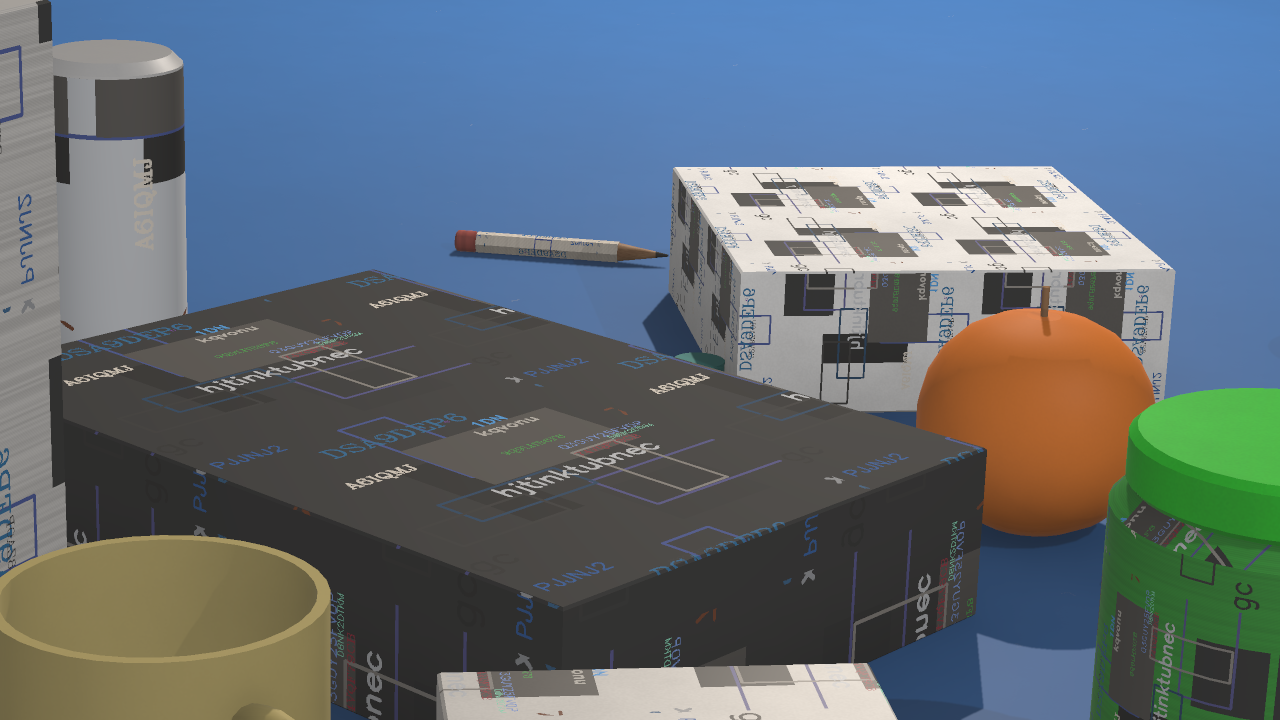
Question: I'd like to know how much farther the pencil at 550,247 is than the box at 895,270 from where the camera is. Report lengths in centimetres. Answer in JSON.
Answer: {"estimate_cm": 21}

Question: closer to camera: the spot at pixel 33,630 or the can at 119,185? Answer in JSON.
Answer: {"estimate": "spot at pixel 33,630"}

Question: How much distance separates the camera from the spot at pixel 105,87 in centimetres? Answer in JSON.
Answer: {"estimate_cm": 102}

Question: What distance separates the spot at pixel 479,247 from the camera in centimetres? Answer in JSON.
Answer: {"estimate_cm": 130}

Question: Guess how far the spot at pixel 990,6 is from the lens. Report lengths in centimetres. Answer in JSON.
Answer: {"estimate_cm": 196}

Question: In this picture, how far from the camera is the spot at pixel 963,343 in centimetres? Answer in JSON.
Answer: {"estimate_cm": 96}

Question: If you measured straight from the pencil at 550,247 to the spot at pixel 963,343 with a ruler, what would you get in centimetres? Answer in JSON.
Answer: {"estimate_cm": 37}

